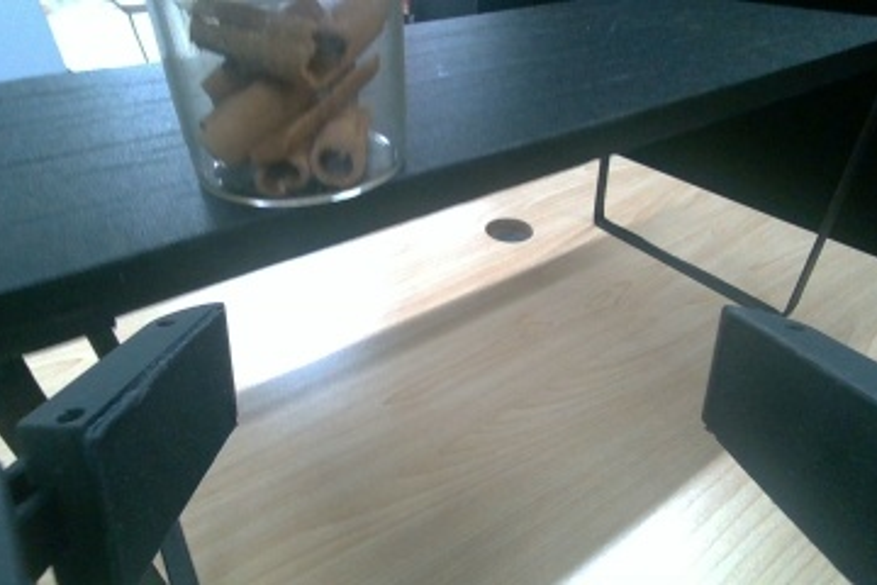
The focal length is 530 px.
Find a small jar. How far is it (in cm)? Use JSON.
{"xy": [286, 79], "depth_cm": 12.5}
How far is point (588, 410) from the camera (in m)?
0.360
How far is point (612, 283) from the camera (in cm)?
47.3
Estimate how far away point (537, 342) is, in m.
0.415
